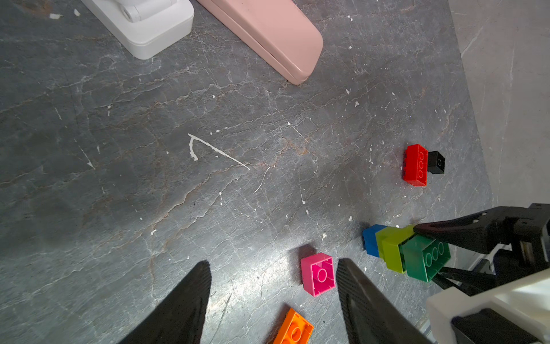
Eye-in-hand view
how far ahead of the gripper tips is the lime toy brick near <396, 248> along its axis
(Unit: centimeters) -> 9
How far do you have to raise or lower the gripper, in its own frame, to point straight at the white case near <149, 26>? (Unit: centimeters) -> 11 up
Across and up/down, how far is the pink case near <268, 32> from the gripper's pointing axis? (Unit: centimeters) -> 1 left, 11 up
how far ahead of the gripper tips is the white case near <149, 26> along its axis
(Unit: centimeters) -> 12
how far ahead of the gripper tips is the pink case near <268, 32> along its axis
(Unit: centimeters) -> 18
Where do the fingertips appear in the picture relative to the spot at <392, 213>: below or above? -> below
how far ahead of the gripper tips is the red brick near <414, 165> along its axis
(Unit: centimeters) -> 23
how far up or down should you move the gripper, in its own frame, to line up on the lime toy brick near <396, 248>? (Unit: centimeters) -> 9 down
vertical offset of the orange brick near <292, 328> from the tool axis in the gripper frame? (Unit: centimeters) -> 14 down
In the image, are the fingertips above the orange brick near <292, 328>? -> yes
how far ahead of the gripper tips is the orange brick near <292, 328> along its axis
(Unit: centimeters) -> 4
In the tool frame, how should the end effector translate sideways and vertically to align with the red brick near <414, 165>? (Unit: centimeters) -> 24 right, 6 down
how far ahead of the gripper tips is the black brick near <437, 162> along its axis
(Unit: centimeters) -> 26
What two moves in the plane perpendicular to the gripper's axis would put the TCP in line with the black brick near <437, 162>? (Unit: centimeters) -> 31 right, 7 down
